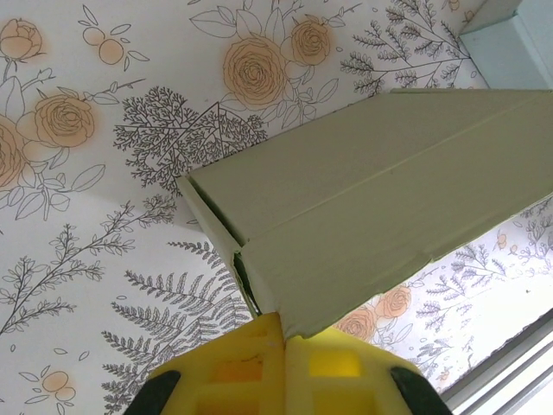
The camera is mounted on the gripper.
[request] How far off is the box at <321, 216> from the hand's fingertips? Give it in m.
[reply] 0.038
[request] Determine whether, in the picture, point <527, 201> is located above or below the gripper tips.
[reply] above
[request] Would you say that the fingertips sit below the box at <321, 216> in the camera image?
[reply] yes
